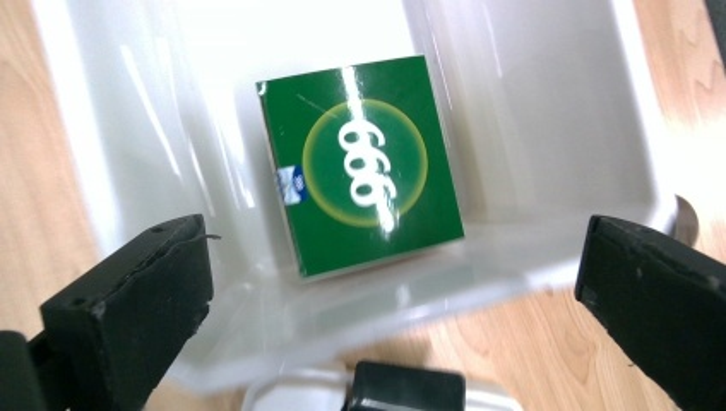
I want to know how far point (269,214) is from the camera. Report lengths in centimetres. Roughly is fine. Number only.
23

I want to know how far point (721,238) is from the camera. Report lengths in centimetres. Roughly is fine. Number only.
28

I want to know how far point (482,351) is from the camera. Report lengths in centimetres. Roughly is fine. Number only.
25

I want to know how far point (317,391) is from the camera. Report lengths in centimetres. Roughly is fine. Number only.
21

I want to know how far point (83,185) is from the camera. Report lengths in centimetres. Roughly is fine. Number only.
22

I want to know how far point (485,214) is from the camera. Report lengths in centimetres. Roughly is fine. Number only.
25

